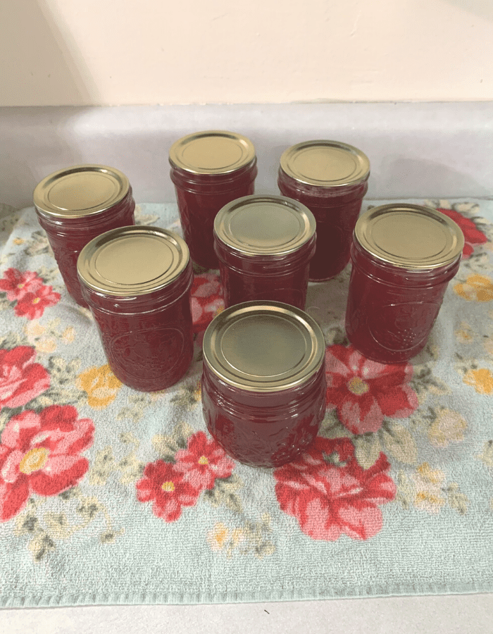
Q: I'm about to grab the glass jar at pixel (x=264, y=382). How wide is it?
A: 0.073 m
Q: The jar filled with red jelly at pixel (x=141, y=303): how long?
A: 0.108 m
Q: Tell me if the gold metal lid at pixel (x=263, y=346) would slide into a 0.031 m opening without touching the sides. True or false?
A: False
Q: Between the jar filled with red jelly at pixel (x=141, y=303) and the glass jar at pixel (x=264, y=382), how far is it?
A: 0.096 m
